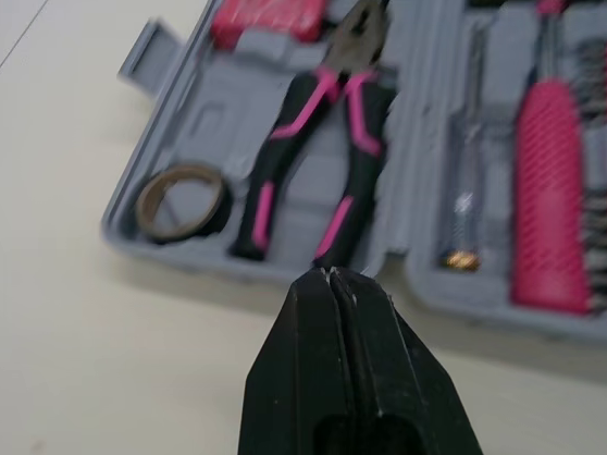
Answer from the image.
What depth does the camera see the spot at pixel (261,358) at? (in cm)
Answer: about 6.8 cm
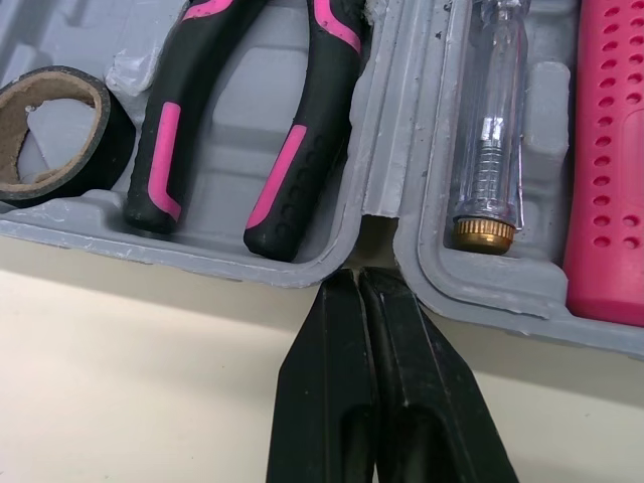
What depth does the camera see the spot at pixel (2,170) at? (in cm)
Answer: about 10.6 cm
